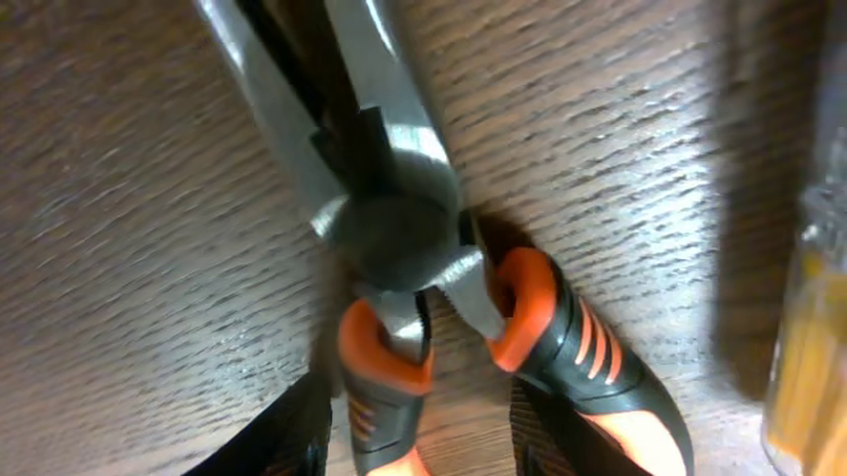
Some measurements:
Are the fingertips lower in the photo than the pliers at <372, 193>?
yes

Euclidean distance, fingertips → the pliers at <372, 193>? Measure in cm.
5.6

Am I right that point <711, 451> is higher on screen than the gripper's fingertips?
no

